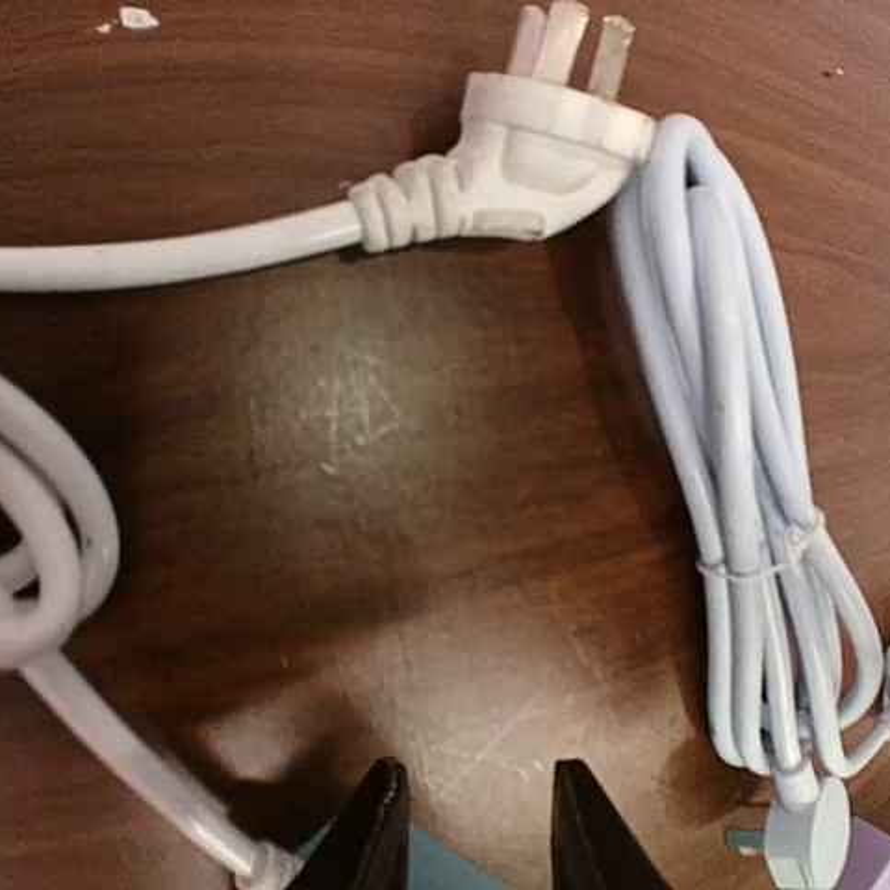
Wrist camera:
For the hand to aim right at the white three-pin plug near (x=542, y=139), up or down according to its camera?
up
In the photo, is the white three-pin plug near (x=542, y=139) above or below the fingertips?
above
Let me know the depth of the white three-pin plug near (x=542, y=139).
9.3 cm
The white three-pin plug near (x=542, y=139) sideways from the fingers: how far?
right by 1.0 cm
